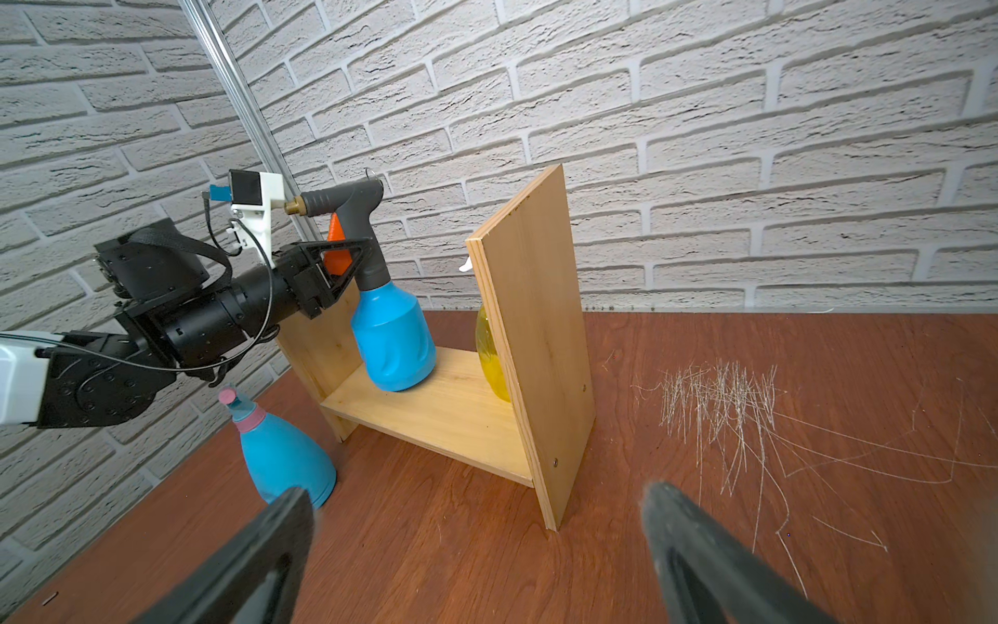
When packing items in order from the camera's right side to its left side, would the gripper be packed after the blue pressure sprayer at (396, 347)?

no

With scissors working down from the picture's top, which of the light-blue bottle at (286, 458) or the blue pressure sprayer do they reach first?

the blue pressure sprayer

